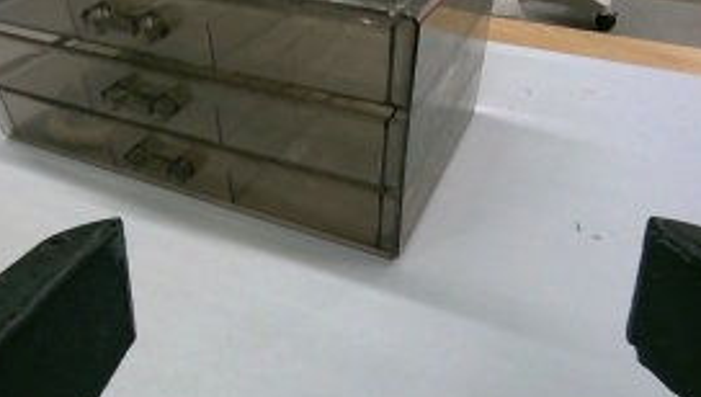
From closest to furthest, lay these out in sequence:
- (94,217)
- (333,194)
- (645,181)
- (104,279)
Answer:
(104,279)
(333,194)
(94,217)
(645,181)

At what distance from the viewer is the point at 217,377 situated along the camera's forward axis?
7.56 inches

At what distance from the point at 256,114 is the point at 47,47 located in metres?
0.11

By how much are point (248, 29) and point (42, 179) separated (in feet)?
0.50

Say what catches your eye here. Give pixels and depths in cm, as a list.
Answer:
- drawer box [228,63]: 21.2 cm

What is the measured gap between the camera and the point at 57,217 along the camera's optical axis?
25.6cm

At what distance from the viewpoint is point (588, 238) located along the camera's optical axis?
246 millimetres

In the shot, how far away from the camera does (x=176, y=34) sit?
215 millimetres

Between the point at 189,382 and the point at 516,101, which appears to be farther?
the point at 516,101

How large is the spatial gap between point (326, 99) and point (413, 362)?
99 mm

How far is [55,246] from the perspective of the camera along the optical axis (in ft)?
0.26

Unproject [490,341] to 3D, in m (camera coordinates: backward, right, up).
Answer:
(-0.205, 0.051, -0.052)

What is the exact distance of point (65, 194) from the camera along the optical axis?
0.27 m

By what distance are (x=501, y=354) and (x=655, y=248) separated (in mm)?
122

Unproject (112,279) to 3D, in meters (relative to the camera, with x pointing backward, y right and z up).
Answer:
(-0.086, -0.037, -0.013)

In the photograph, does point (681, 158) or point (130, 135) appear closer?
point (130, 135)

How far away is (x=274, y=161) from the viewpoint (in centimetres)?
23.0

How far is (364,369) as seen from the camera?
19.5 cm
